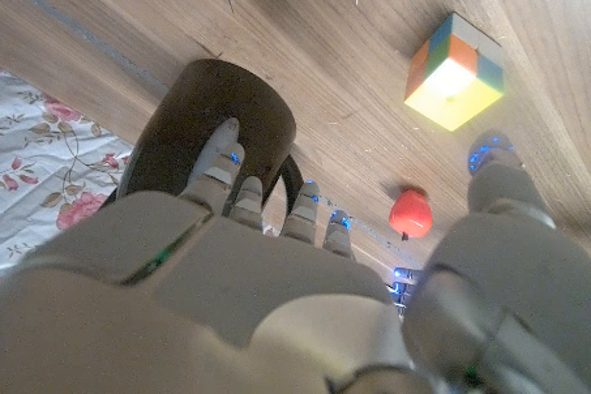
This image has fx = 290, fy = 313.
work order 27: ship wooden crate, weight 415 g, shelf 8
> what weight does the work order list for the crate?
415 g
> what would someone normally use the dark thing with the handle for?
it looks like a mug, so it's normally used for drinking things like coffee or tea.
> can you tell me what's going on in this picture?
a grey robot hand with blue lights on its fingertips is reaching over a wooden surface with a dark mug, a small red fruit-like object and a colorful puzzle cube, next to some floral fabric.
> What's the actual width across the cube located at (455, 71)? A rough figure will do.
7 cm
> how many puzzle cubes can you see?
just one
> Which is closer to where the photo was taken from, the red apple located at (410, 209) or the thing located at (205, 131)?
the thing located at (205, 131)
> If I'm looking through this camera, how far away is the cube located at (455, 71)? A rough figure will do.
19 cm
